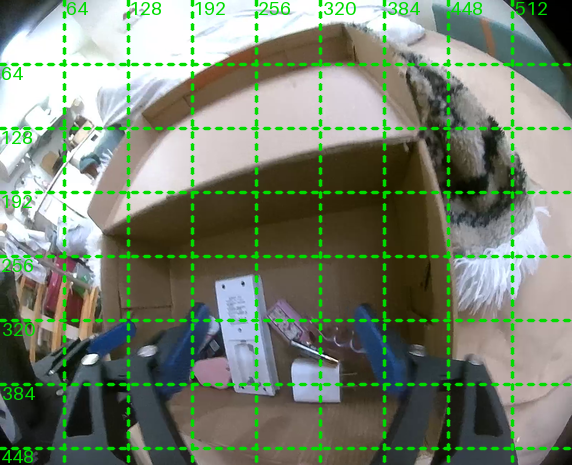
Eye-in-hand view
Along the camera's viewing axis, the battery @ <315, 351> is 6.6 inches out.
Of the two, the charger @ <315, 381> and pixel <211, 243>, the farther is pixel <211, 243>.
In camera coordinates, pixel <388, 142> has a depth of 3.5 inches.
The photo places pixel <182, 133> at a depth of 7.6 inches.
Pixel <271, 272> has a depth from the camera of 8.4 inches.
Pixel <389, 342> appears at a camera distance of 2.9 inches.
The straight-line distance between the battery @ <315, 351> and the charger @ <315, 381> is 1.1 inches.
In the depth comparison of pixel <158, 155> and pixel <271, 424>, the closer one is pixel <271, 424>.
